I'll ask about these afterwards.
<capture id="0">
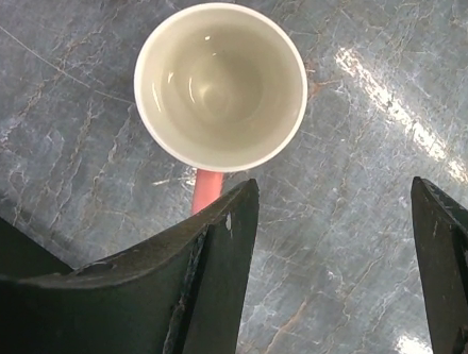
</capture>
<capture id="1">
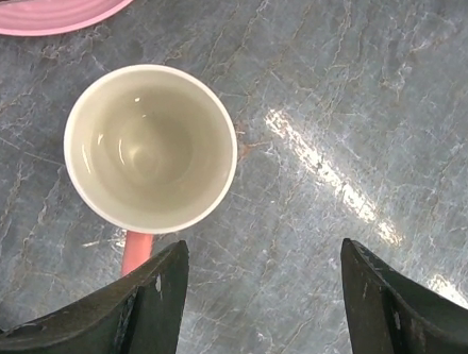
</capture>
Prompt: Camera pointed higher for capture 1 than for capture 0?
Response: yes

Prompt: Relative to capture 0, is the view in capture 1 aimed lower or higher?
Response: higher

